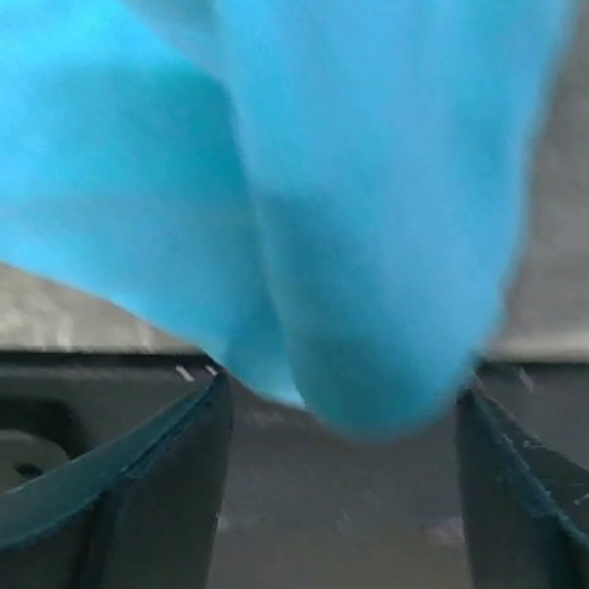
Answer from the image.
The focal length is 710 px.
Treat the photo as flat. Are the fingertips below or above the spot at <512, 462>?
above
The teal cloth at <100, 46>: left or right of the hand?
left
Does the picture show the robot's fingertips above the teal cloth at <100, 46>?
no
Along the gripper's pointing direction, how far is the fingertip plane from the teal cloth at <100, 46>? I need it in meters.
0.017
